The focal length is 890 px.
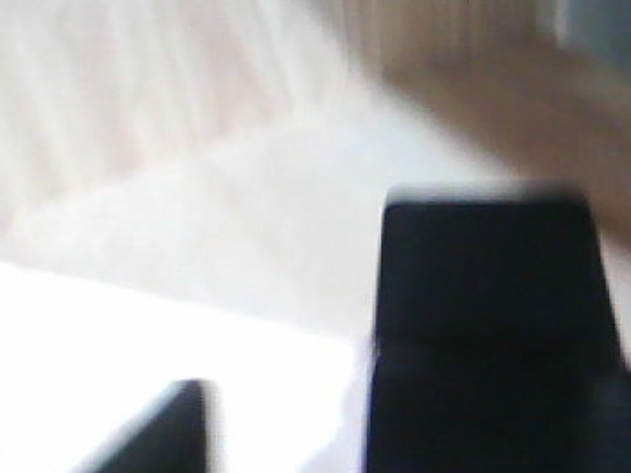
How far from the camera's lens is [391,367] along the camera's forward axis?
277mm

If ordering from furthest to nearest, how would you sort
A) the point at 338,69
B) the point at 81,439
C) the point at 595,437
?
the point at 338,69, the point at 81,439, the point at 595,437

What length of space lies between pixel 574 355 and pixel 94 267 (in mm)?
178

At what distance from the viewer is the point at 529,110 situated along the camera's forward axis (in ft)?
1.293

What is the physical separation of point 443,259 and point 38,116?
6.22 inches

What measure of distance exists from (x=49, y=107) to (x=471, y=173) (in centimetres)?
16.5

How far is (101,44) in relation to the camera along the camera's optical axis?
0.338 meters

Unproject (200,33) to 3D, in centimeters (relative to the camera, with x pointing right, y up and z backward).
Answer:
(-4.5, 8.0, -35.5)

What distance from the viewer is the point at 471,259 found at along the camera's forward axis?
313mm

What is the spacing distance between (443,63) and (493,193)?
103 mm

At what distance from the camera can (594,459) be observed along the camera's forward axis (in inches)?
4.31

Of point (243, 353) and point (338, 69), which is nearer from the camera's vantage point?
point (243, 353)

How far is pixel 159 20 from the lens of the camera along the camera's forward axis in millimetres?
344

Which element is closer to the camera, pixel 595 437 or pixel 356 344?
pixel 595 437

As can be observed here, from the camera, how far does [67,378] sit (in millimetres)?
300

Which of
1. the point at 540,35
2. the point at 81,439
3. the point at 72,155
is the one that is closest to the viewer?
the point at 81,439

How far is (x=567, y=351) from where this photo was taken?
27.1cm

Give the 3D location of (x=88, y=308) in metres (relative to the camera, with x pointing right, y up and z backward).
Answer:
(-0.079, -0.025, -0.324)

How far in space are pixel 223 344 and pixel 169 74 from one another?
0.385 feet

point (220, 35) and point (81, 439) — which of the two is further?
point (220, 35)

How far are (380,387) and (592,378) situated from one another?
0.064 m

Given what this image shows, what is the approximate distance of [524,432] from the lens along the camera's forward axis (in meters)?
0.250

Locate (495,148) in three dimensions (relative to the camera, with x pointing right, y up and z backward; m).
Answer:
(0.077, 0.038, -0.374)
